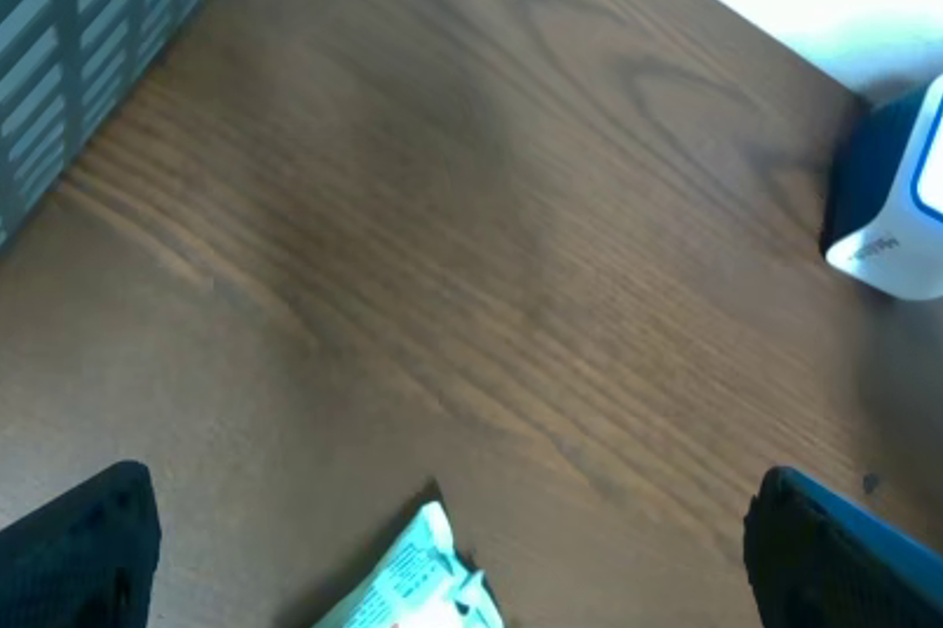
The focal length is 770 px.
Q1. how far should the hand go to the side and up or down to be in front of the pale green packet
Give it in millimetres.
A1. Just 10mm left and 220mm down.

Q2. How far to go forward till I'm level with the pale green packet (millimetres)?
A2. About 154mm.

